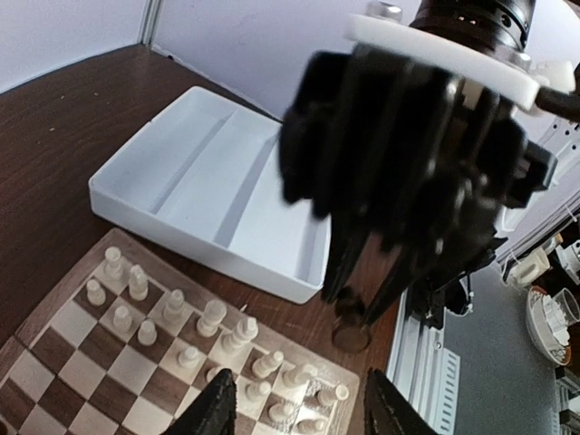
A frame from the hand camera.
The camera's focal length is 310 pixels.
The surface at (62, 246) closer than 6 in to the lens? (yes/no)
Answer: No
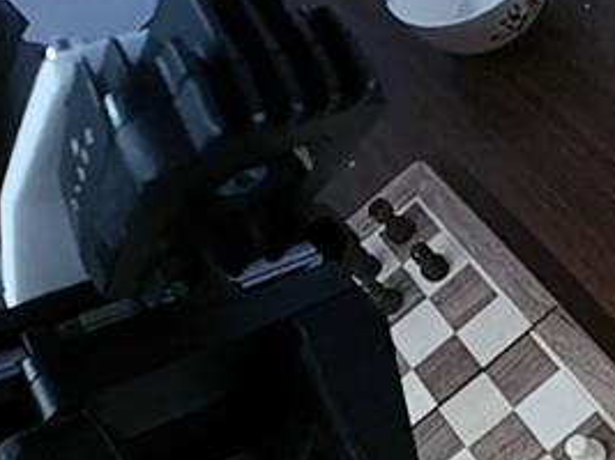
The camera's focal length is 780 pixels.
The surface at (424, 129) closer than 30 in to the lens? (yes/no)
Answer: Yes
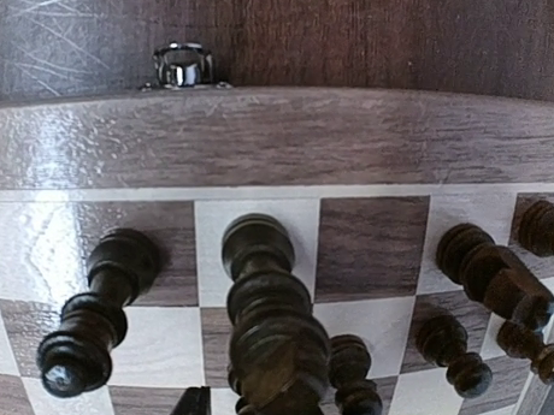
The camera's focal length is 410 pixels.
The surface at (216, 108) closer than 8 in to the lens? (yes/no)
Answer: Yes
